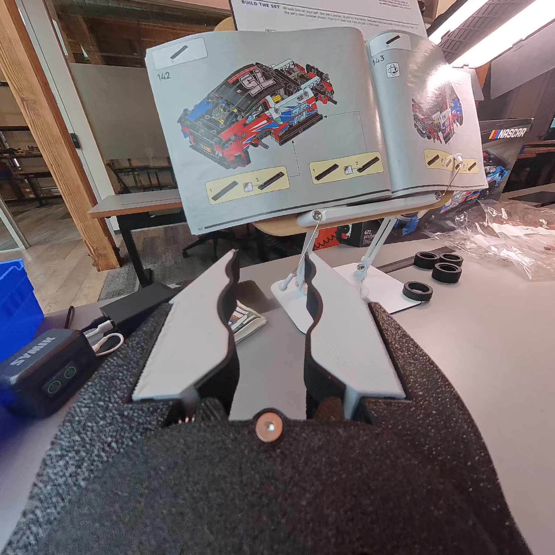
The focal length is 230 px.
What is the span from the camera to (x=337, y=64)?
260 millimetres

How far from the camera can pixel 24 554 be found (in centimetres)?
3.9

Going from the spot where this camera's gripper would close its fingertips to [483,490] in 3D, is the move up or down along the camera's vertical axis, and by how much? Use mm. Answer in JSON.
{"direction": "down", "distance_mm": 57}

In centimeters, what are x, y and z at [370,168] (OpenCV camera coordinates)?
(10.7, -12.6, 26.9)

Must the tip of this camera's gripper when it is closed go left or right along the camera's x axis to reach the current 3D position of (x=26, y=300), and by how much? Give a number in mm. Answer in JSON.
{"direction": "left", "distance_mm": 381}

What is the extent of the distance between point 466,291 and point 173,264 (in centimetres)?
230.1

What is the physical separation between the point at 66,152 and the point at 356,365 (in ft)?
8.195

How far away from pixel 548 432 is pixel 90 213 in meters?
1.775

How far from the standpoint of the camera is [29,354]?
239 millimetres

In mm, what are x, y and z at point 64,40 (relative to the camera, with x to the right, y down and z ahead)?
(-2353, -2629, 2578)

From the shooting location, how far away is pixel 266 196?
25.0cm

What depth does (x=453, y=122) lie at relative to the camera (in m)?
0.358

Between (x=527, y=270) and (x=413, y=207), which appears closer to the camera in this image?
(x=413, y=207)

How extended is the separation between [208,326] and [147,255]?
279.6 centimetres

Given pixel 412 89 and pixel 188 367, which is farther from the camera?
pixel 412 89

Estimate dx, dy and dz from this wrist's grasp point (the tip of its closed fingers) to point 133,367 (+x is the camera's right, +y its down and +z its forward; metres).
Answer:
(-0.042, 0.041, -0.085)

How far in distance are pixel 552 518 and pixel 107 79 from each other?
4112 mm

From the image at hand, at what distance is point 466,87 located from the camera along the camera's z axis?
1.257ft

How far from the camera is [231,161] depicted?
0.806 ft

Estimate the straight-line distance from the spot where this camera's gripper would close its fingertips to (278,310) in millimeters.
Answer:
240

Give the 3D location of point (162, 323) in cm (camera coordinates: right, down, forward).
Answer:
(-4.1, 1.7, 8.3)

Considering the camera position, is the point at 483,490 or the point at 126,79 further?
the point at 126,79

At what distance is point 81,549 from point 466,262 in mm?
636

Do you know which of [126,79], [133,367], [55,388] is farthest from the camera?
[126,79]

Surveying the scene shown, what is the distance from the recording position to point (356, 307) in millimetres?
92

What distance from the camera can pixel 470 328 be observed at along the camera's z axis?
1.059 feet

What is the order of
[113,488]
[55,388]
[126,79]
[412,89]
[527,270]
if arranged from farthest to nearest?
[126,79] > [527,270] > [412,89] > [55,388] > [113,488]
